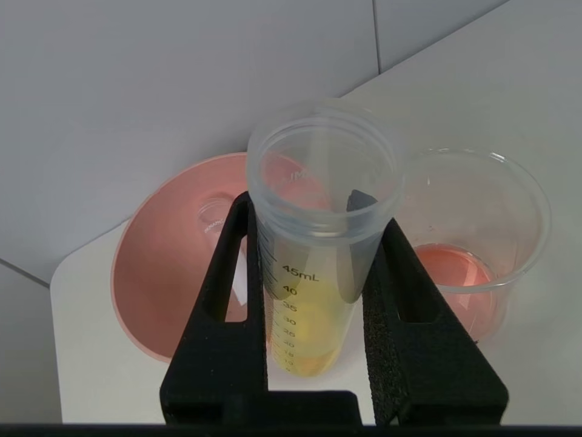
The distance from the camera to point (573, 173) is 293 mm.
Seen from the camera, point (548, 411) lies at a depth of 227 mm.
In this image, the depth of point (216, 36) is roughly 293 mm.
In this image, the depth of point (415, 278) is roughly 91 mm.
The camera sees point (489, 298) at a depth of 264 mm.
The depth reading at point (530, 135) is 319 mm.
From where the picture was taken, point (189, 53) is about 292 mm away.
